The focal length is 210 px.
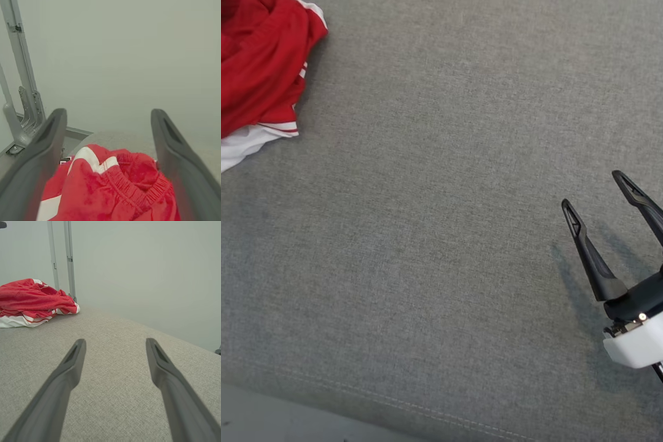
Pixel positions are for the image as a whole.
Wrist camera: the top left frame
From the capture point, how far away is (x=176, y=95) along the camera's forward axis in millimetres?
674

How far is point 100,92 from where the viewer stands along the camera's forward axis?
773 millimetres

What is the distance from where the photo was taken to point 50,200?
0.891 ft

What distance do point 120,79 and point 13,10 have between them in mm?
443

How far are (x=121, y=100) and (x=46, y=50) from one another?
12.89 inches

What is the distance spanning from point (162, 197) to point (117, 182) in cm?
5.5

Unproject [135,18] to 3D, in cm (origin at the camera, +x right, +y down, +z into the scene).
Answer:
(6.9, -25.9, 59.3)

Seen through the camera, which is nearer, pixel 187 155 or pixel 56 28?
pixel 187 155

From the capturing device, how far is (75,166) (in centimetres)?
24.8

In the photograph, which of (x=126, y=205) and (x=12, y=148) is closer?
(x=126, y=205)

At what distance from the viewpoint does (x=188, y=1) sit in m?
0.526

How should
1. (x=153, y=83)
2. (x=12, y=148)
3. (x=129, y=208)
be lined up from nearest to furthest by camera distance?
(x=129, y=208) → (x=153, y=83) → (x=12, y=148)

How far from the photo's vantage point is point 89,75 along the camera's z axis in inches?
29.66

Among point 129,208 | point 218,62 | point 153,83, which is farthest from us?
point 153,83

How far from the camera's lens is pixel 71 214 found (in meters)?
0.204

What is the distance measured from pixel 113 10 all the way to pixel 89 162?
19.20 inches

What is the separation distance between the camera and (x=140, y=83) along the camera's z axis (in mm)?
697

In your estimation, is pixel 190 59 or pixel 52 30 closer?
pixel 190 59

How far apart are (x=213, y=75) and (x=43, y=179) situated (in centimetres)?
62.3

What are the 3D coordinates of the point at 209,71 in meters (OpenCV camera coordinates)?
(0.277, -0.108, 0.601)

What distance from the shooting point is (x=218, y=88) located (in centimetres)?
61.6

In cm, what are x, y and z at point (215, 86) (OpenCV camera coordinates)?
(30.1, -7.0, 61.6)

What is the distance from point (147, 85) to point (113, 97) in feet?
0.451
